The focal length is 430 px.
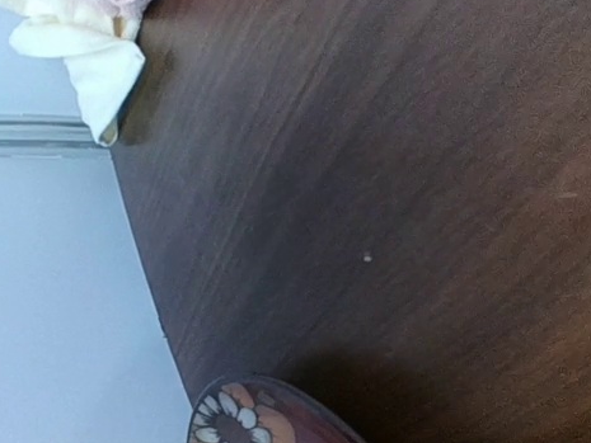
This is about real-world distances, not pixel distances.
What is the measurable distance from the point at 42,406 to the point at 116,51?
23.9cm

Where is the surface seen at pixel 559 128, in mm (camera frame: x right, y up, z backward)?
(55, 21, -78)

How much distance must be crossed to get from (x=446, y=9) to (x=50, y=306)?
306mm

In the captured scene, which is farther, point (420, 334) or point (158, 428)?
point (158, 428)

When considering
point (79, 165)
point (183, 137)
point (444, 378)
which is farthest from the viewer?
point (79, 165)

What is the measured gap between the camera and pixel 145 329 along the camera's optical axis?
0.305m

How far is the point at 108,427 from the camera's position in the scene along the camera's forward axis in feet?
0.784

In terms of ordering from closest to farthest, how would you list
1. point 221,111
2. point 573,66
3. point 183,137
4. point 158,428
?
point 573,66 → point 221,111 → point 183,137 → point 158,428

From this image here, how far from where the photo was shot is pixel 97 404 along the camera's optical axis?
24.6 cm

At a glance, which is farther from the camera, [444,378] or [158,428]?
[158,428]

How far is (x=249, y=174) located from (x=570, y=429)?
0.138 metres

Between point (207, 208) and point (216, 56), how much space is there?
0.073 metres

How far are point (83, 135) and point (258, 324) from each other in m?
0.332

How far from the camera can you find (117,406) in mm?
252

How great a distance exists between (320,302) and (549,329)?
0.074 metres

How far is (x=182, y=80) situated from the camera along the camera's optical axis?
0.723 feet

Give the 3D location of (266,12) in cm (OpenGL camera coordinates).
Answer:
(-1.1, 8.5, -15.9)

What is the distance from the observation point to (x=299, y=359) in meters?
0.143

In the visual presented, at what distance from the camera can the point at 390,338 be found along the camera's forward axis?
0.113 meters

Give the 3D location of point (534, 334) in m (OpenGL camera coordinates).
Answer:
(0.053, -0.023, -0.081)

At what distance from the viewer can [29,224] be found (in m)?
0.314

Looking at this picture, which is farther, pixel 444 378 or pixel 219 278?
pixel 219 278

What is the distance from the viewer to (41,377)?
0.238 meters
